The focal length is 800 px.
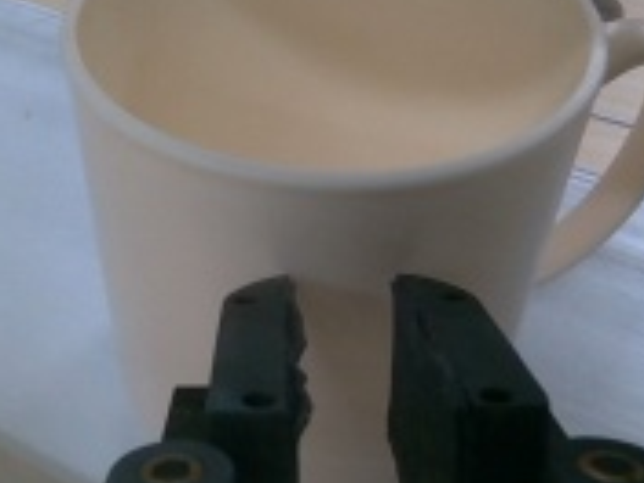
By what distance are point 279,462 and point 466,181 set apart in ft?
0.138

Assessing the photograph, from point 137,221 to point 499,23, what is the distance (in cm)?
8.7

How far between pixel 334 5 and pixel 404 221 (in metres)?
0.093

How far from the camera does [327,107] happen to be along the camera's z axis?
0.611 ft

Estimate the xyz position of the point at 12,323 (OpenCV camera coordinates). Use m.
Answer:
(-0.077, 0.020, 0.193)

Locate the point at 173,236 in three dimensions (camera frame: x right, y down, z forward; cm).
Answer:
(-2.0, -0.1, 10.5)

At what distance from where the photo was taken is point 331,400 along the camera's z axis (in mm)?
127

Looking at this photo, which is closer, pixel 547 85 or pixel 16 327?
pixel 547 85

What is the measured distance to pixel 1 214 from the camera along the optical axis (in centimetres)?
22.1

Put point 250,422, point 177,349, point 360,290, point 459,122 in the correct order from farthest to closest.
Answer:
point 459,122
point 177,349
point 360,290
point 250,422

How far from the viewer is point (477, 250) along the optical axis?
0.357ft

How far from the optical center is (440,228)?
3.94 inches

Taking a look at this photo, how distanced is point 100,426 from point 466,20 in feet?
0.384

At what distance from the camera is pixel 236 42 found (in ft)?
0.578

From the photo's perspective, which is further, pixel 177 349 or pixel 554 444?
pixel 177 349

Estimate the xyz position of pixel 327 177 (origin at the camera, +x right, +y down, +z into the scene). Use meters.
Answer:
(0.000, -0.007, 0.093)

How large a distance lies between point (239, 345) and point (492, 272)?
0.048m

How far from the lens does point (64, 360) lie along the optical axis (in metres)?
0.186

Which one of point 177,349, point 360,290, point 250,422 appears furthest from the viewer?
point 177,349

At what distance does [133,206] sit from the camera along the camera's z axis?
108 mm

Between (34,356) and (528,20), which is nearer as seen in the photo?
(528,20)

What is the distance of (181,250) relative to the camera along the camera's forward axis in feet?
0.352

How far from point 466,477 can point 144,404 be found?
4.17 inches
